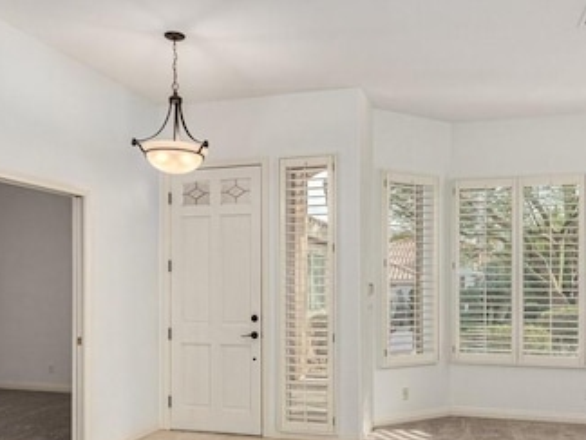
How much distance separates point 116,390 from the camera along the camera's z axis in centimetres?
485

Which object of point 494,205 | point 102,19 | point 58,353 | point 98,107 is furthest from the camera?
point 58,353

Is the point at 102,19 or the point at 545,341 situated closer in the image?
the point at 102,19

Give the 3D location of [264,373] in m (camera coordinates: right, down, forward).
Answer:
(-0.25, 1.43, 5.10)

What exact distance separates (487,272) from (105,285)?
12.4 ft

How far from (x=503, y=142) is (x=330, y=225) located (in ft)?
7.44

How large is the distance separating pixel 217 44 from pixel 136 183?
1.69 m

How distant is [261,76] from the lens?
488 centimetres

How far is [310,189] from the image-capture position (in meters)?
5.20

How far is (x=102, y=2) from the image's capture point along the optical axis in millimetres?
3681

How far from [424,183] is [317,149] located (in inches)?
53.5

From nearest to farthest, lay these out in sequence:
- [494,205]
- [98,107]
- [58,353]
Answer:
[98,107], [494,205], [58,353]

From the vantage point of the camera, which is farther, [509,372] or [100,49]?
[509,372]

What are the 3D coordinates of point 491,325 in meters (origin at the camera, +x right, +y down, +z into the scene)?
(2.09, 1.11, 5.72)

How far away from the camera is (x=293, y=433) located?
196 inches

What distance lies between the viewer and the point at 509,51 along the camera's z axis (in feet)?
13.9

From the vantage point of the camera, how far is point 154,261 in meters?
5.51

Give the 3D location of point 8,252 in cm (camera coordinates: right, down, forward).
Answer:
(-389, 48, 792)

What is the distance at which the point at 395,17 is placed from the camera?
12.4 ft

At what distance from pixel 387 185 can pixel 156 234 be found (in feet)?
7.68

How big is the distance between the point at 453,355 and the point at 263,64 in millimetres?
3507

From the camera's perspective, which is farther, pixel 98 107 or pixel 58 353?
pixel 58 353

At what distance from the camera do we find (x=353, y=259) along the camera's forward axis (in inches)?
196
